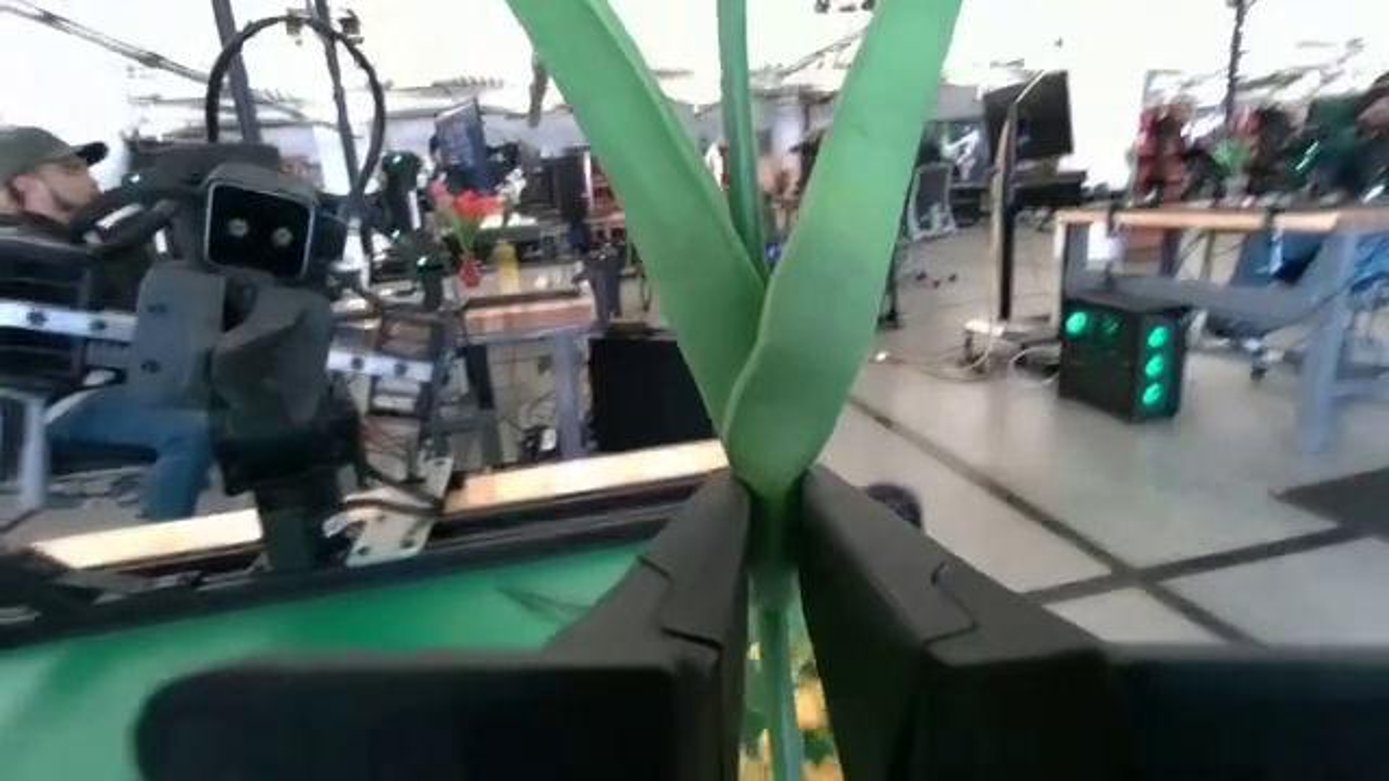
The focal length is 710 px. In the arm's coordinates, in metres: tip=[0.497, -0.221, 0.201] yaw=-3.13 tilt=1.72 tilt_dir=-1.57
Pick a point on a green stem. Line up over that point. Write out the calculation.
Green stem: pixel (745, 191)
Where the gripper would land: (756, 507)
Error right in the image ≈ -0.001 m
Error up in the image ≈ 0.001 m
Image right, in the arm's axes = (cos(yaw), sin(yaw)) = (cos(-3.13), sin(-3.13)) = (-1.000, -0.012)
Image up, in the arm's axes = (-sin(yaw), cos(yaw)) = (0.012, -1.000)
Move = error right × image right + error up × image up = -0.001 × (-1.000, -0.012) + 0.001 × (0.012, -1.000) = (0.001, -0.001) m
Goal = tip + move = (0.497, -0.221) + (0.001, -0.001) = (0.498, -0.222) m
Length of the move = √(0.001² + (-0.001)²) = 0.001 m
Lined up to begin with (within 0.02 m)? 0.001 < 0.02, so yes
